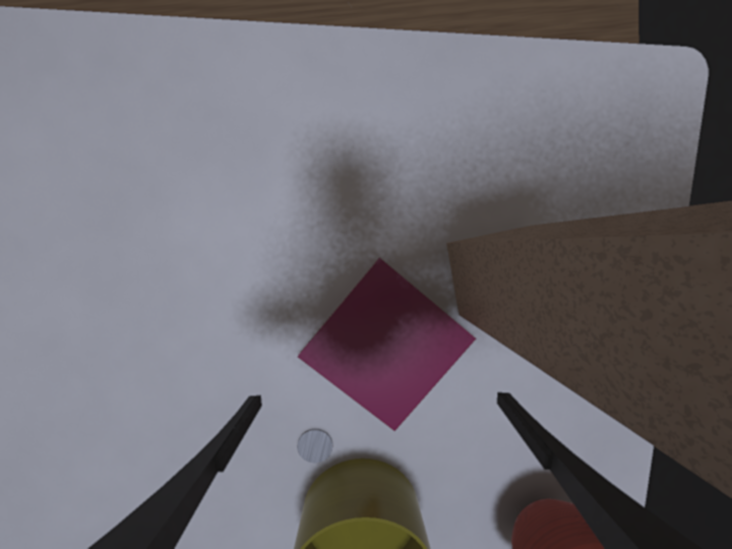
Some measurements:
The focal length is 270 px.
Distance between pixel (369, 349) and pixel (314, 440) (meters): 0.075
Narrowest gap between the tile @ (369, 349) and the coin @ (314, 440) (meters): 0.031
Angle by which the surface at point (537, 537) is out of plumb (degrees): 0
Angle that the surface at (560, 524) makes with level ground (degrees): 90
